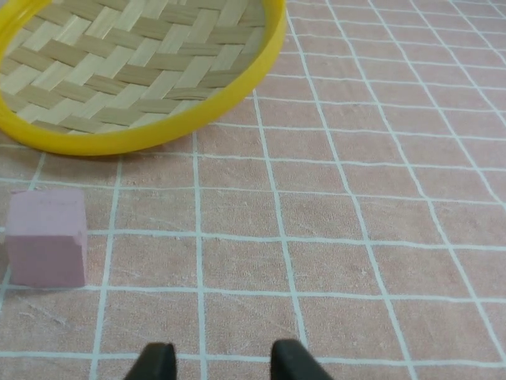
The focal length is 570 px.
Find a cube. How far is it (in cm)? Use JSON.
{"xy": [45, 237], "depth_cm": 25.4}
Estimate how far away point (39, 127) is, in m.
0.37
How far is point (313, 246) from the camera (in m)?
0.31
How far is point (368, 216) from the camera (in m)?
0.33
